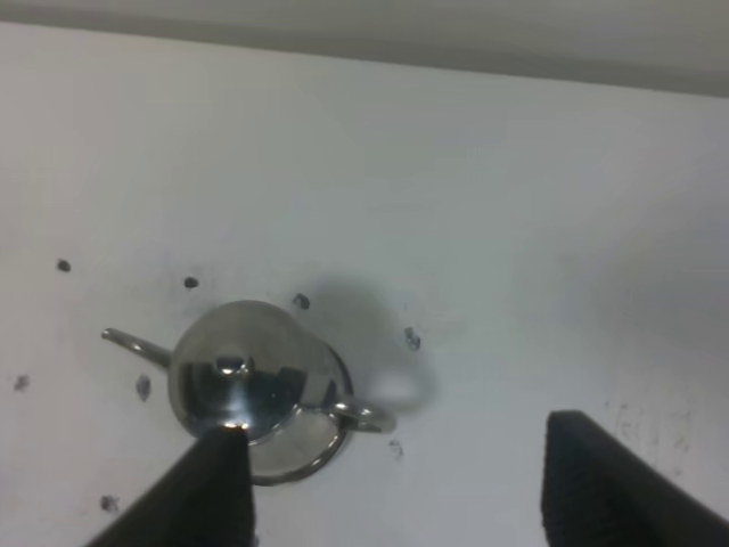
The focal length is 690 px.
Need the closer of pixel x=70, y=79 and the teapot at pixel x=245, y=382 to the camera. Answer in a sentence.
Of the teapot at pixel x=245, y=382 and pixel x=70, y=79, the one nearer the lens is the teapot at pixel x=245, y=382.
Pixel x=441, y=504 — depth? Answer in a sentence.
Pixel x=441, y=504 sits 38.9 centimetres from the camera.
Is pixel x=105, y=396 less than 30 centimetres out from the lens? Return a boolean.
False
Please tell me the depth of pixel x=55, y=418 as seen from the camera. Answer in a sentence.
The distance between the lens and pixel x=55, y=418 is 43.2 centimetres.
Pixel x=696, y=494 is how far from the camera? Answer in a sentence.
From where the picture was taken, pixel x=696, y=494 is about 37.9 centimetres away.
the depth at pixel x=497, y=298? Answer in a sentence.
Pixel x=497, y=298 appears at a camera distance of 43.2 centimetres.
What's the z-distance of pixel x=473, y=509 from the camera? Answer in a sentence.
Looking through the camera, pixel x=473, y=509 is about 38.6 centimetres away.
